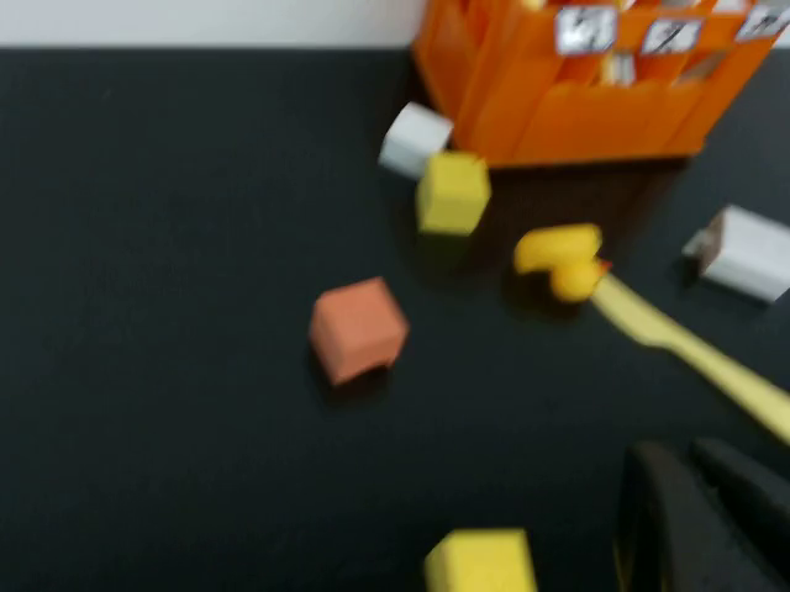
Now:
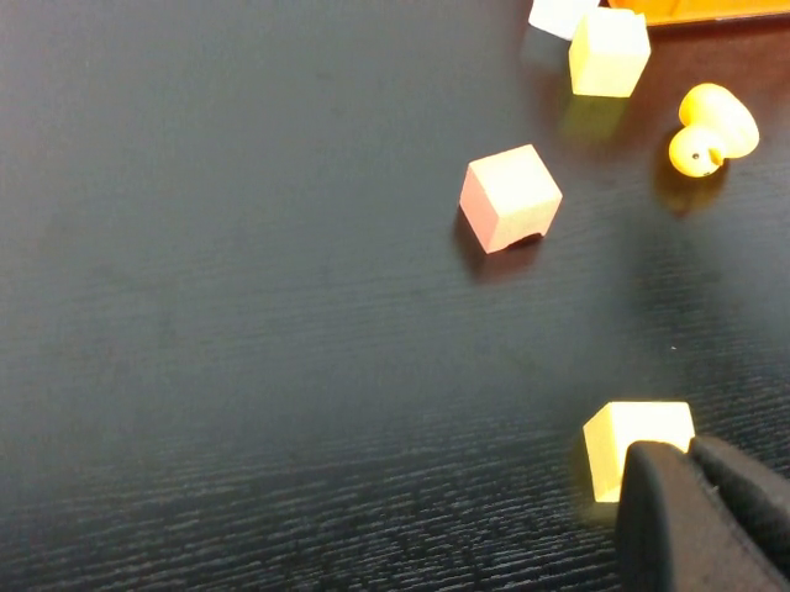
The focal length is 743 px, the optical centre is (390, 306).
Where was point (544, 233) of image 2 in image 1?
[390, 365]
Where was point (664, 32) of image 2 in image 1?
[506, 174]
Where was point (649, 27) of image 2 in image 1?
[490, 170]
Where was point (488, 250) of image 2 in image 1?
[336, 381]
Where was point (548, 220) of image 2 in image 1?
[394, 353]
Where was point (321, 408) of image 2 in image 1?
[157, 551]
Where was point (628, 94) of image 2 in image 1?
[469, 233]
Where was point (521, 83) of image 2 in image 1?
[375, 216]
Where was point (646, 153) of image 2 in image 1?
[488, 286]
